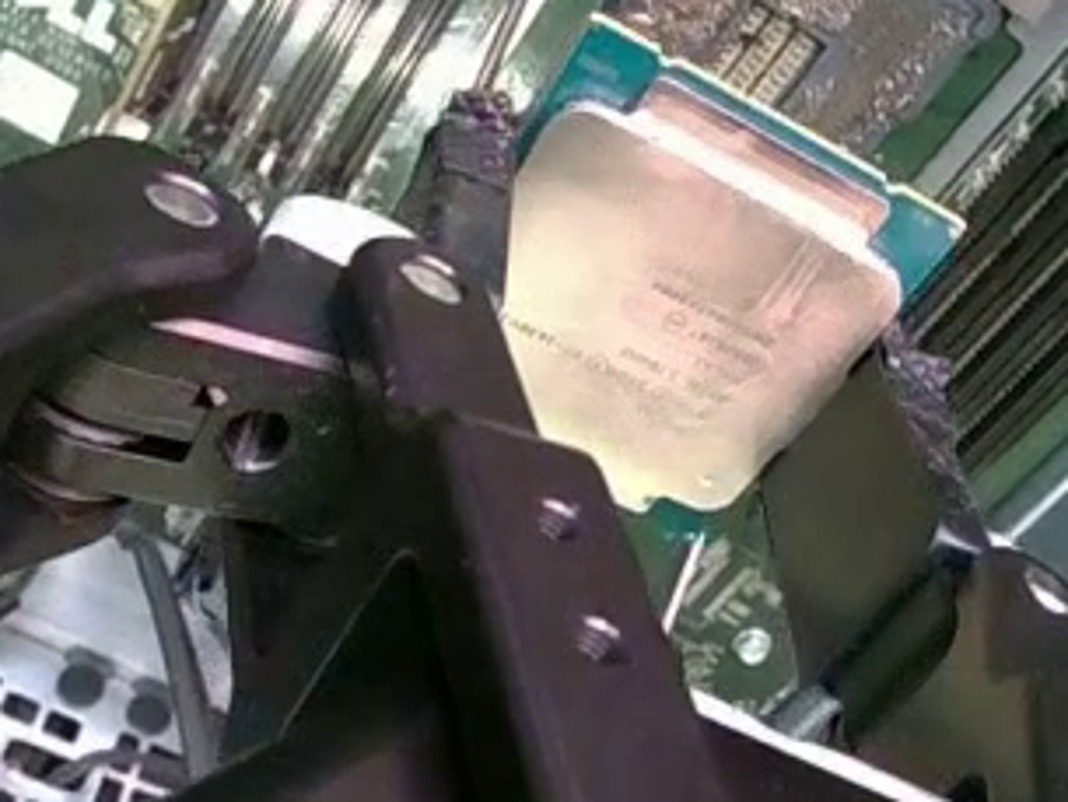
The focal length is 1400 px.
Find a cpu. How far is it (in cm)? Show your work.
Pixel: (674, 253)
Endpoints: (511, 190), (834, 386)
Span in the image = √((834 - 511)² + (386 - 190)²) = 378 px
Real span ≈ 4.1 cm
Depth = focal length · real span / span in the image = 1400 · 4.1 / 378 = 15.2 cm
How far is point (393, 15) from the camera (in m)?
0.212
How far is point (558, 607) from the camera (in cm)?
7.8
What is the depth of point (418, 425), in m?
0.092
